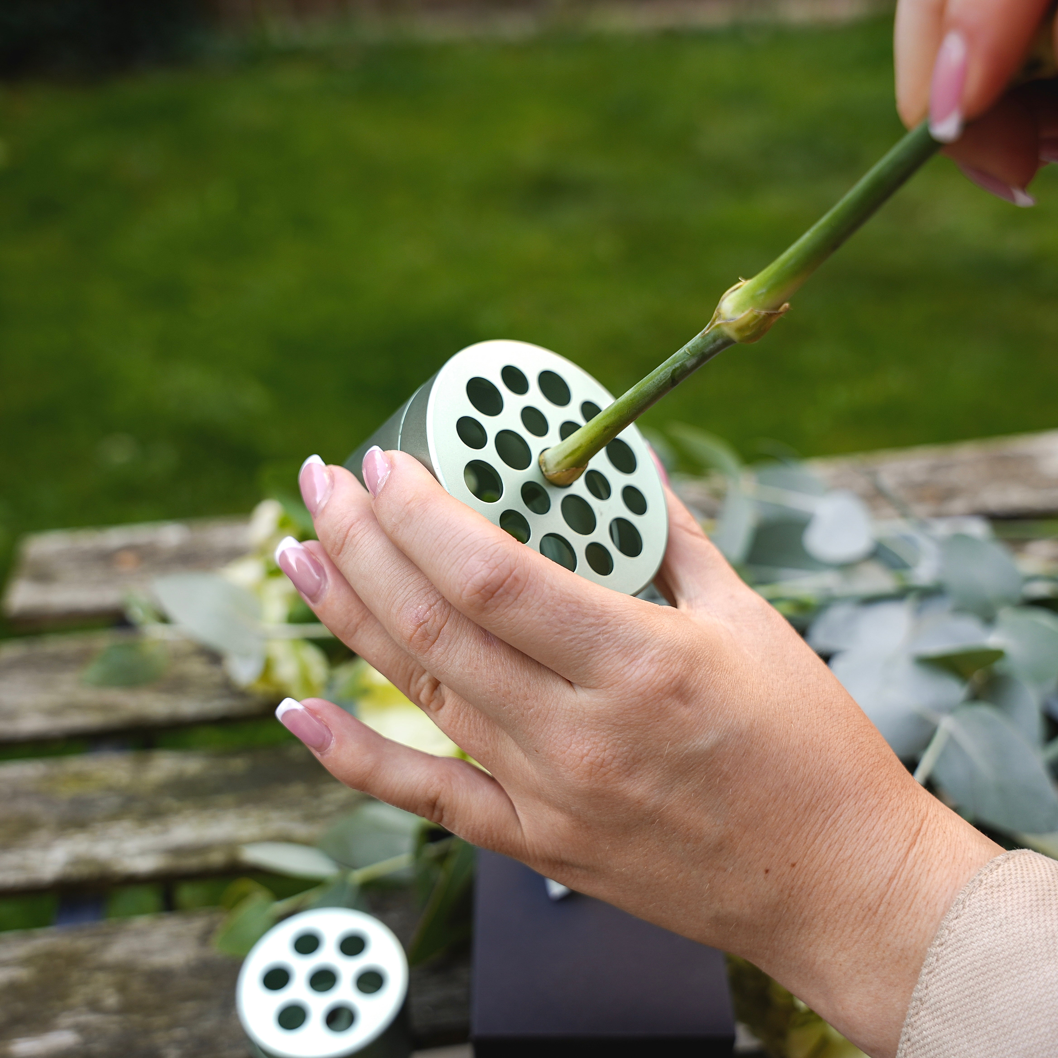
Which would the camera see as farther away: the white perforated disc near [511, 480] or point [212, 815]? Point [212, 815], by depth.
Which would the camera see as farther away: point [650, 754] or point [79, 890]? Point [79, 890], by depth.
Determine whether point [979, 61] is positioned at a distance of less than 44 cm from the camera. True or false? true
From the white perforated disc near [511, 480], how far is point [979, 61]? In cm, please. I get 12.0 cm.
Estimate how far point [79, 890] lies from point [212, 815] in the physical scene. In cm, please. approx 4.1 cm
